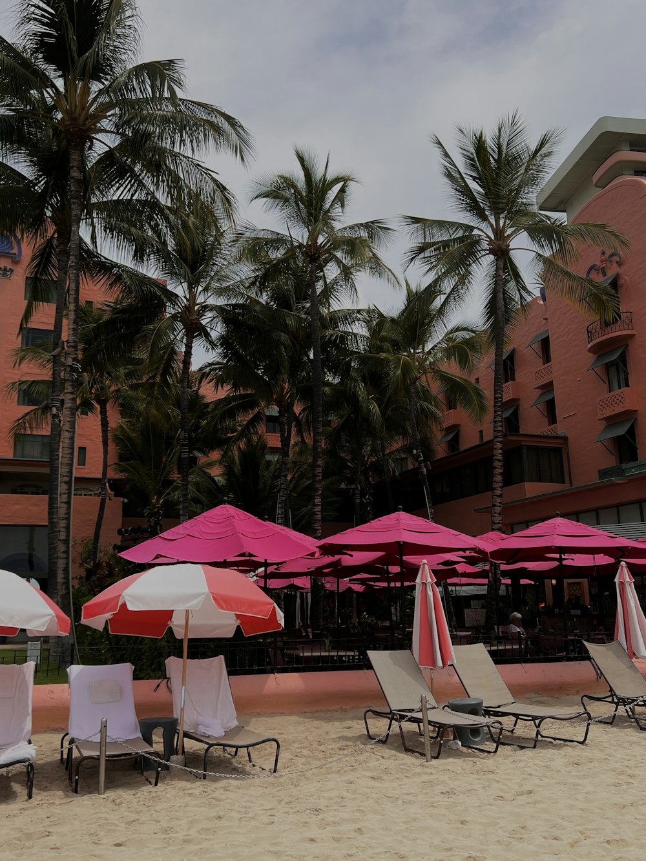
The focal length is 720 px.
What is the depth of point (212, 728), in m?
7.918
